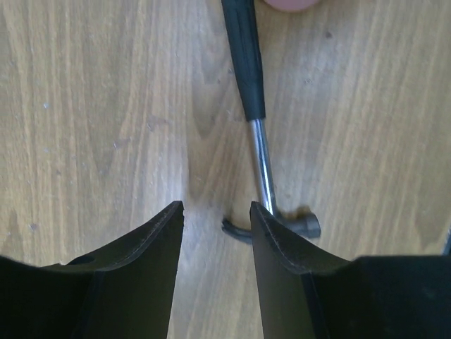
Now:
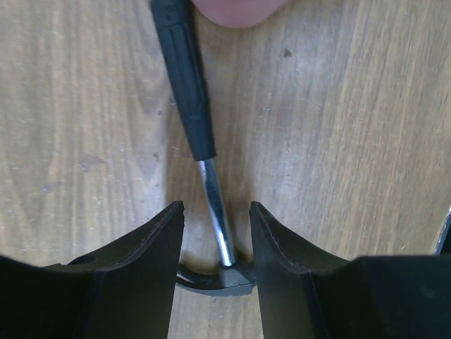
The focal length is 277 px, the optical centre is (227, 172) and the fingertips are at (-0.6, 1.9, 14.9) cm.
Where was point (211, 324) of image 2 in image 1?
[247, 277]
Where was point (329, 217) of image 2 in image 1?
[359, 181]
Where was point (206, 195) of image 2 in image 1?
[255, 153]
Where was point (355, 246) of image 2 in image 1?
[382, 209]
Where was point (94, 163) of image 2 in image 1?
[159, 123]
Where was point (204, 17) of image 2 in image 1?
[262, 1]
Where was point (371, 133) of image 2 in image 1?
[398, 106]
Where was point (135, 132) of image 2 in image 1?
[196, 97]
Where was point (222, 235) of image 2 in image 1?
[267, 190]
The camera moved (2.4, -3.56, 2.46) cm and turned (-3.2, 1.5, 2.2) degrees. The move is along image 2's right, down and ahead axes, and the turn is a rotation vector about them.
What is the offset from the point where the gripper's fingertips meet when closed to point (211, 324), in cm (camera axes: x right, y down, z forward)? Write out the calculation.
Match in image 1: (247, 277)
Lens distortion: small
With the camera's turn undone = (247, 277) rotated by (3.2, -1.5, -2.2) degrees = (243, 259)
Parallax in y = 259 - 324 = -65 px
Pixels from centre = 259 - 172 = 87 px
Depth = (focal length · move down - pixels from centre · move ahead) / parallax = (277 · (-3.56) - 87 · 2.46) / (-65) = (-986.12 - 214.02) / (-65) = -1200.14 / (-65) = 18.5 cm
Right of the camera = (x - centre x) · depth / focal length = (211 - 227) · 18.5 / 277 = -1.1 cm
Down from the camera = (y - centre y) · depth / focal length = (324 - 172) · 18.5 / 277 = 10.2 cm
From the fingertips = (right, down, depth) - fingertips = (-1.1, 10.2, 18.5) - (-0.6, 1.9, 14.9) = (-0.5, 8.3, 3.6) cm
Is that point where the fingertips would close? no
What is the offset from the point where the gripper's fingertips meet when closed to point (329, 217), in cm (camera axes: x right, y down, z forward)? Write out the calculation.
Match in image 1: (359, 181)
Lens distortion: small
With the camera's turn undone = (359, 181) rotated by (3.2, -1.5, -2.2) degrees = (350, 161)
Parallax in y = 161 - 217 = -56 px
Pixels from centre = 161 - 172 = -11 px
Depth = (focal length · move down - pixels from centre · move ahead) / parallax = (277 · (-3.56) - (-11) · 2.46) / (-56) = (-986.12 - (-27.06)) / (-56) = -959.06 / (-56) = 17.1 cm
Right of the camera = (x - centre x) · depth / focal length = (329 - 227) · 17.1 / 277 = 6.3 cm
Down from the camera = (y - centre y) · depth / focal length = (217 - 172) · 17.1 / 277 = 2.8 cm
From the fingertips = (right, down, depth) - fingertips = (6.3, 2.8, 17.1) - (-0.6, 1.9, 14.9) = (6.9, 0.9, 2.2) cm
Is that point where the fingertips would close? no
